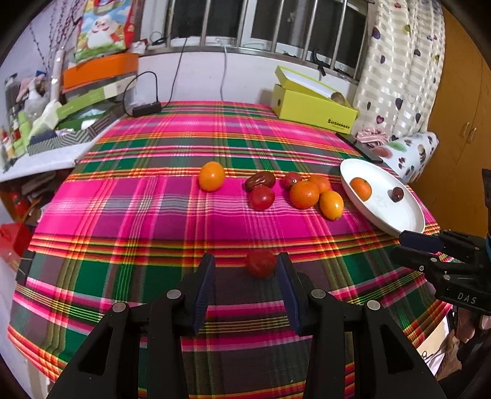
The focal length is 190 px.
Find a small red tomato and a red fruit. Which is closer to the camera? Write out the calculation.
Small red tomato: pixel (260, 261), depth ≈ 15.2 cm
Red fruit: pixel (290, 178), depth ≈ 24.6 cm
Depths: 15.2 < 24.6
Closer: small red tomato
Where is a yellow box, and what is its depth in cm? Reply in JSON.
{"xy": [302, 100], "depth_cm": 47.3}
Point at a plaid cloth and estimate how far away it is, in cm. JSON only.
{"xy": [130, 223], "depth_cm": 18.0}
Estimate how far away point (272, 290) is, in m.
0.153
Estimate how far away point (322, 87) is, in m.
0.547
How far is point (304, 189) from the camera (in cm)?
21.7
